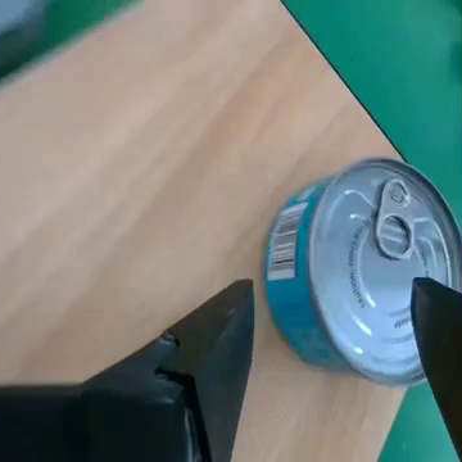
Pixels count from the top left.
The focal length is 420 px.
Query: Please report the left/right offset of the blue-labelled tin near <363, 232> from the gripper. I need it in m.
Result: Right 0.019 m
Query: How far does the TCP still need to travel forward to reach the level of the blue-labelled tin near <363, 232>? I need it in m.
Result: 0.053 m
